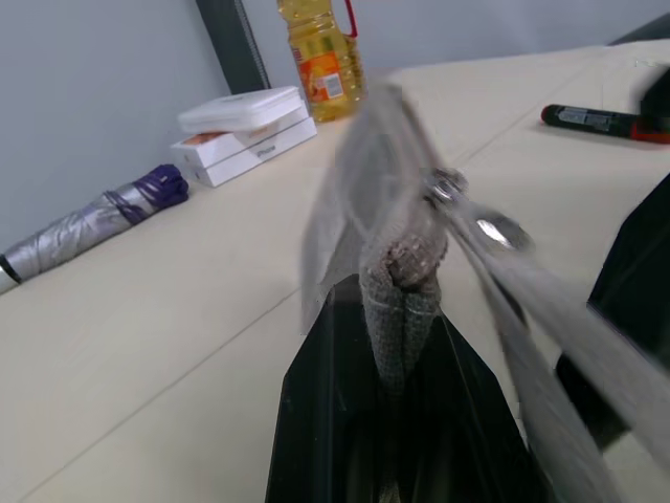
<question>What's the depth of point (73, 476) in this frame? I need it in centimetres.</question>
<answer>20.2 cm from the camera.</answer>
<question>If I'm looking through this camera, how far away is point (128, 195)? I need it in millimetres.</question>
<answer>Around 499 mm.</answer>
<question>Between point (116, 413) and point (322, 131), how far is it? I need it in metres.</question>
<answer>They're about 0.489 m apart.</answer>
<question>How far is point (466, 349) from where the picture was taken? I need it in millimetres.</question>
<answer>64 mm, roughly.</answer>
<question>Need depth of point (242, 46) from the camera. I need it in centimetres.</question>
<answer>87.1 cm.</answer>
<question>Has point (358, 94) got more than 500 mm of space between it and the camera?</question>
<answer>Yes.</answer>
